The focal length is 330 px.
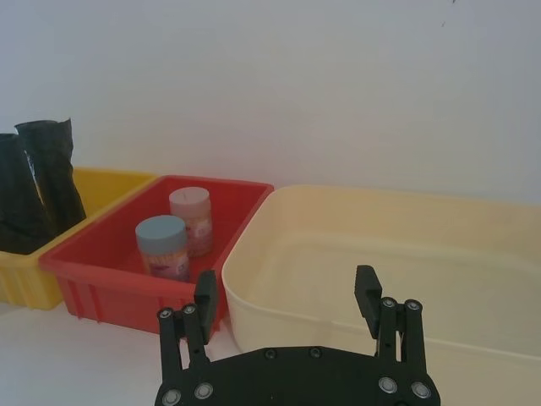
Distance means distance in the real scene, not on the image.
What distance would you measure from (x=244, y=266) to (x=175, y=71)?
30.3cm

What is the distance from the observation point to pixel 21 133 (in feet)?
1.278

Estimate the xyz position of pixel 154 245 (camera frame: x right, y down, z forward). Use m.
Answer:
(-0.111, 0.041, 0.324)

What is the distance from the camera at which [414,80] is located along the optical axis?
388 millimetres

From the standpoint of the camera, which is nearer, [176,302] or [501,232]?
[176,302]

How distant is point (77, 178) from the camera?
549 millimetres

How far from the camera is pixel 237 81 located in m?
0.450

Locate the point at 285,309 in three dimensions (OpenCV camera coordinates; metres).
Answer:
(0.018, 0.110, 0.344)

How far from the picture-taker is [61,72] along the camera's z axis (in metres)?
0.519

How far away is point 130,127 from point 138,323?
34.3 cm

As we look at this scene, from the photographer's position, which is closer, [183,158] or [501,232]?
[501,232]

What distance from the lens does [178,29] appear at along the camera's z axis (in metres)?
0.437

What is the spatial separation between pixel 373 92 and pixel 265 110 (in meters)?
0.143

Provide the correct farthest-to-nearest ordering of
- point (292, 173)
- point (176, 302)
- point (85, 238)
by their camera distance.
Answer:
point (292, 173), point (85, 238), point (176, 302)

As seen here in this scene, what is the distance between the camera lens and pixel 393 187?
0.464m

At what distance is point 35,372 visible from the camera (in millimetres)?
286

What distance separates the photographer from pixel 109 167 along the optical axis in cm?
58.6

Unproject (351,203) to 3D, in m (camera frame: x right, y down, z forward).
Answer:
(0.107, 0.000, 0.428)

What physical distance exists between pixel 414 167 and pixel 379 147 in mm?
55

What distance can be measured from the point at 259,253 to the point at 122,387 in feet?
0.620

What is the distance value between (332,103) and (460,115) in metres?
0.152

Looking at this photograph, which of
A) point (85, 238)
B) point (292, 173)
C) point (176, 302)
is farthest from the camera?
point (292, 173)

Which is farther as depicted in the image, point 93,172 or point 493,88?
point 93,172
